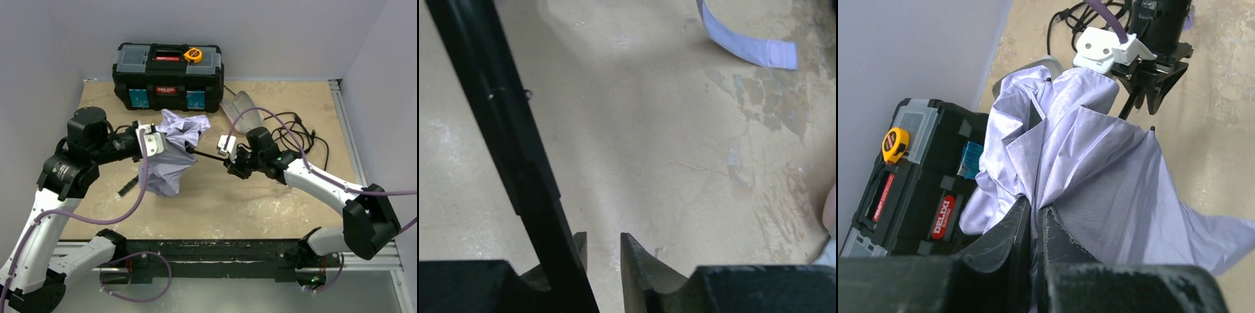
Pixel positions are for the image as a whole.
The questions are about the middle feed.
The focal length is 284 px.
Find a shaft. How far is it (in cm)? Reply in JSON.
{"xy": [516, 156], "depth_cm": 5.9}
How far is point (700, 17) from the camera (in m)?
0.283
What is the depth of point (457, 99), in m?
0.245
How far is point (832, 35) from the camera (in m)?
0.299
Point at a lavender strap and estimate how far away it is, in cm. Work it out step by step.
Location: (744, 42)
Endpoints: (701, 18), (797, 64)
Span in pixels = √((797 − 701)² + (64 − 18)²) = 106 px
Physical span ≈ 11.2 cm
Depth = focal length × physical span ÷ span in pixels = 284 × 11.2 ÷ 106 = 30.0 cm
